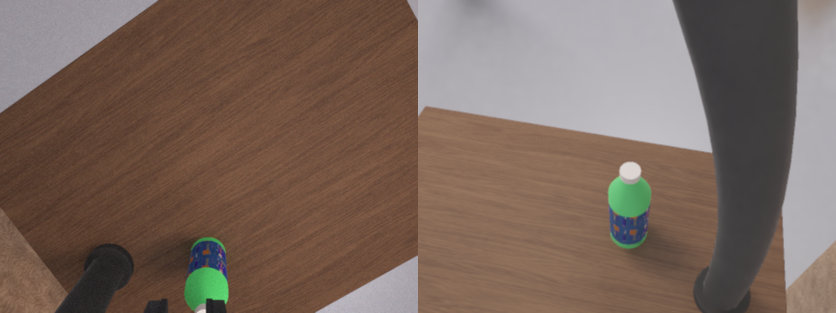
Range to the bottle at pixel (206,274)? Tell me briefly.
I'd say 19.4in.

Kindly provide the distance between the bottle at pixel (206,274) and the surface at (228,46). Tell me briefly.
They're about 14.6in apart.

depth of the surface at (228,46)
Tell me briefly.
Its depth is about 22.3in.

